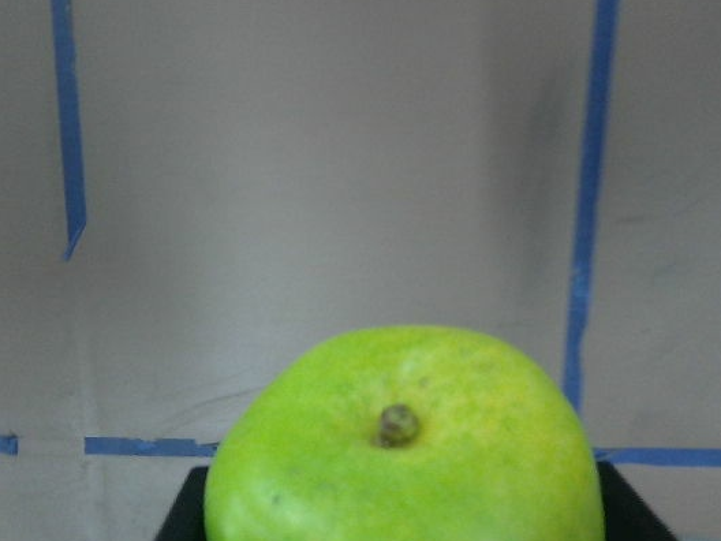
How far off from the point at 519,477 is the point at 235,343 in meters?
0.213

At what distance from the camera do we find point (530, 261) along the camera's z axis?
30.1 cm

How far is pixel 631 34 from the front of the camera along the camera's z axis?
276mm

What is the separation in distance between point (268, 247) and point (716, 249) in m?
0.209

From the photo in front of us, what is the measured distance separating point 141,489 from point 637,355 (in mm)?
261

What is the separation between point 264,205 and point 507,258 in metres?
0.117

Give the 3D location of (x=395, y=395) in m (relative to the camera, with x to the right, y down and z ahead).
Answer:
(0.008, 0.027, 0.138)

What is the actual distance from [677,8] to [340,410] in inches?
9.59

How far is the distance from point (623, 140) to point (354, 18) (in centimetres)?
13.2

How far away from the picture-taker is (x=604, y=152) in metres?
0.288

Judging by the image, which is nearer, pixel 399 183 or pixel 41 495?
pixel 399 183

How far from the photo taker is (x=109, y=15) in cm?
28.1

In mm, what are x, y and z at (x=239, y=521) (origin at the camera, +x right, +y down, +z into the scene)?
(-23, 48, 123)

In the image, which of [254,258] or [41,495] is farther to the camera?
[41,495]

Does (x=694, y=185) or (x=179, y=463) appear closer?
(x=694, y=185)

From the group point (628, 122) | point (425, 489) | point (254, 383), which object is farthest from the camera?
point (254, 383)

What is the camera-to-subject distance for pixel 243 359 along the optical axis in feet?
1.040

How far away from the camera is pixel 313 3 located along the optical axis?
278 mm

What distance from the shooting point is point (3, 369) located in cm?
32.2

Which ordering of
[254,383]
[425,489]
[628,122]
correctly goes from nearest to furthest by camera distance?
[425,489], [628,122], [254,383]

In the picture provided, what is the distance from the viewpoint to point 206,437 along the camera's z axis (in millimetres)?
327

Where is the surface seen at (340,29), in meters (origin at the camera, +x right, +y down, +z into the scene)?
(-0.009, -0.107, 0.280)

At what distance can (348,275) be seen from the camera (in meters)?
0.305
